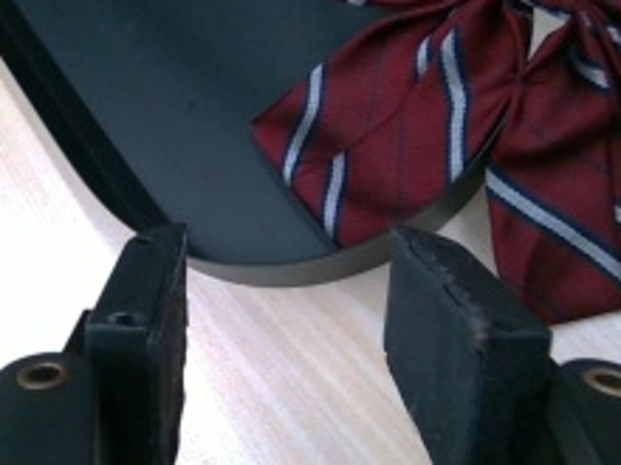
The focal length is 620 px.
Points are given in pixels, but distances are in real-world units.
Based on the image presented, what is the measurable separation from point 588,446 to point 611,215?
0.123m

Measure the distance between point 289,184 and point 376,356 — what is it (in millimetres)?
60

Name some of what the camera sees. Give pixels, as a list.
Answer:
- bow tie (546, 128)

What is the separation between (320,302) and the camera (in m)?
0.198

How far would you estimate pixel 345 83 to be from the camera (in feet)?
0.660

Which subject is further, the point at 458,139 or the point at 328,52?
the point at 328,52

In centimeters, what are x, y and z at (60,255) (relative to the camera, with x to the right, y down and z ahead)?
(-9.3, 0.8, 21.8)

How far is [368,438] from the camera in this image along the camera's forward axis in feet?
0.601

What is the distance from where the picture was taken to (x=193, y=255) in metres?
0.194

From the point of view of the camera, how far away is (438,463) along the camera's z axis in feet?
0.277

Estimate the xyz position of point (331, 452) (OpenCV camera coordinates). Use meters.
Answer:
(0.006, 0.065, 0.183)

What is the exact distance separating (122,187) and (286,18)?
0.087 m

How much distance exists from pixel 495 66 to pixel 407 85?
0.026 m

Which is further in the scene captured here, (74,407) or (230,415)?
(230,415)

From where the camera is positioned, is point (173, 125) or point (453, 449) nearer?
point (453, 449)

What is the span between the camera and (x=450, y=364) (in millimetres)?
80

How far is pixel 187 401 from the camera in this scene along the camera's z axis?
0.194 meters

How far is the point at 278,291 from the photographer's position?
20.1 centimetres
